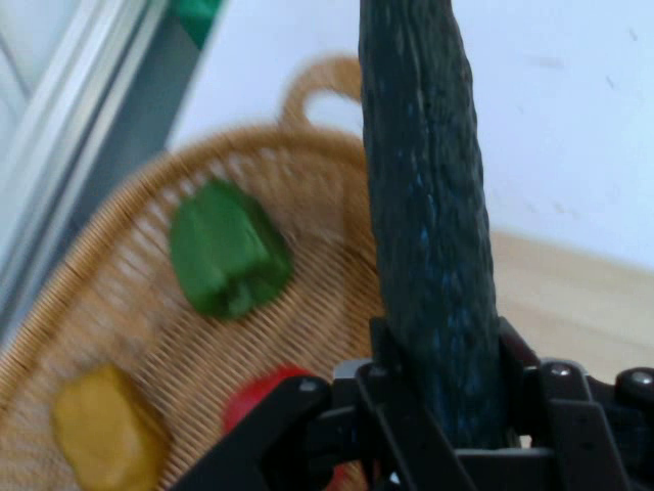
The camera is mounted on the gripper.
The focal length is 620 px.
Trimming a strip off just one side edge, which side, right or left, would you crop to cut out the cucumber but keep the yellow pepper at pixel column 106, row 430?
right

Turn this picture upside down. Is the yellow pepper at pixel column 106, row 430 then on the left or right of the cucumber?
right

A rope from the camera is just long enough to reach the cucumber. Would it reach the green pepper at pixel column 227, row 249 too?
no

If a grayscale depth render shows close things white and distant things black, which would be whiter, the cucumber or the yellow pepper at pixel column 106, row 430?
the cucumber

